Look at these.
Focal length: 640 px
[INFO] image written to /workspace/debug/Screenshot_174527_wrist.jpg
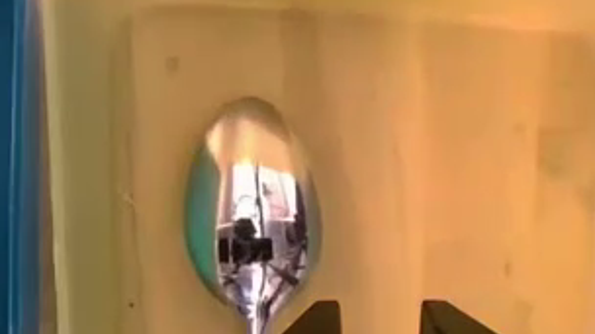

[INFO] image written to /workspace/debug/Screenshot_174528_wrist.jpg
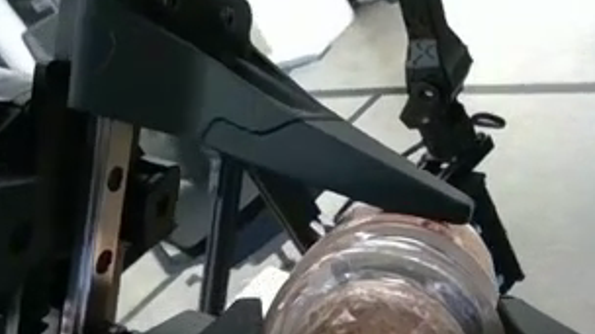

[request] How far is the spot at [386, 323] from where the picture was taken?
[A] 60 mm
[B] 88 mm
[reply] [B]
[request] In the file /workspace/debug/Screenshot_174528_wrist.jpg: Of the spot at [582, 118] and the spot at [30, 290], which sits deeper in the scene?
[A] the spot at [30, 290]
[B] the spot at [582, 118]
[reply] [B]
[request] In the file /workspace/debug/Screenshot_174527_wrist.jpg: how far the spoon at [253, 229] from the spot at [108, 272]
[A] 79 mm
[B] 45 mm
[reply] [B]
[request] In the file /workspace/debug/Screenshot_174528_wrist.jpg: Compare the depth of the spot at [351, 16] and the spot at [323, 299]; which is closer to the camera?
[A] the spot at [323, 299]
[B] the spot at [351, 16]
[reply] [A]
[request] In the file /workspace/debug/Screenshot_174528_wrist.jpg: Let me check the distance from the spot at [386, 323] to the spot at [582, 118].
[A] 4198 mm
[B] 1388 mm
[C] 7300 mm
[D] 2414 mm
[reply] [D]
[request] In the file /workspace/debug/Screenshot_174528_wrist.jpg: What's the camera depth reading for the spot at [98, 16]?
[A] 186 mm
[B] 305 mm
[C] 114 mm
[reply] [C]
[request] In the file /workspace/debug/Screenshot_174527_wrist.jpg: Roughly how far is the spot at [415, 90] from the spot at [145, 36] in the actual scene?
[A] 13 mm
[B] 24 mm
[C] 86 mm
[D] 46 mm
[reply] [C]
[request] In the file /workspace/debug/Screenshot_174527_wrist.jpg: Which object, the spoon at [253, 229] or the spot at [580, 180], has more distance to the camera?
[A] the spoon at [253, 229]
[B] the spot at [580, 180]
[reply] [B]
